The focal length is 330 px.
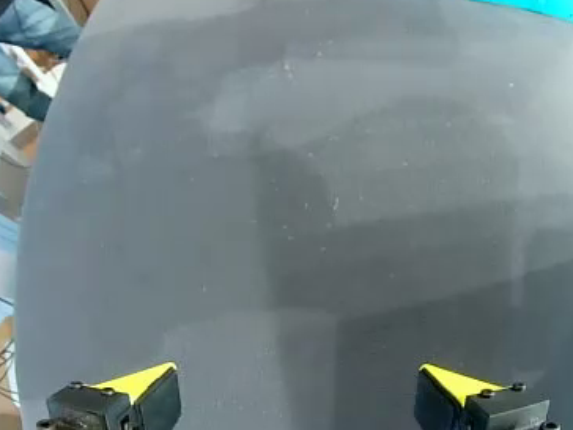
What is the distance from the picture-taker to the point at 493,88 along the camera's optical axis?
1.009 feet

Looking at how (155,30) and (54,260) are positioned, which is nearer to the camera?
(54,260)

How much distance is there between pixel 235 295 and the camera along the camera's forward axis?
0.251m

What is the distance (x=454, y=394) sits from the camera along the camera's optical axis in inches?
2.87

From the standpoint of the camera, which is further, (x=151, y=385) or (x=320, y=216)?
(x=320, y=216)

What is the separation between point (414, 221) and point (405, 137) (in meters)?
0.084

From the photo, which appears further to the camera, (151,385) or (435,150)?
(435,150)

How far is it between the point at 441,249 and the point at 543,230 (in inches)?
4.56

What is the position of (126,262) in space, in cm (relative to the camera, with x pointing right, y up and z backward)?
(-14.4, -3.9, -27.2)

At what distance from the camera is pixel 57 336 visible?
0.827 feet

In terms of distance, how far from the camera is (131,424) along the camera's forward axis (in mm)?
69

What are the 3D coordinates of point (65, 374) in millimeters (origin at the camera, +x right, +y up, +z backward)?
(-215, -144, -237)

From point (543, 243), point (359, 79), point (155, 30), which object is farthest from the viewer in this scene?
point (155, 30)

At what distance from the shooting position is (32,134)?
1.453 metres

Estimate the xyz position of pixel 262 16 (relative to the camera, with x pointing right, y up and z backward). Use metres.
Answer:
(-0.034, 0.266, -0.385)

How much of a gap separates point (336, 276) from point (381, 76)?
0.718 ft

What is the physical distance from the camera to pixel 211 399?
0.221m

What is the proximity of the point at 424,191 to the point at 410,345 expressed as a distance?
0.130 meters

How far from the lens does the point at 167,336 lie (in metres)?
0.244

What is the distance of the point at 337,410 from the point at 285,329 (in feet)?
0.240

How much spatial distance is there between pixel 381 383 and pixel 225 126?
0.266 metres

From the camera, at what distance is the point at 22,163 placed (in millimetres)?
1011

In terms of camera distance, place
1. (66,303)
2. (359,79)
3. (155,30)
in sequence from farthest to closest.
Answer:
(155,30), (359,79), (66,303)
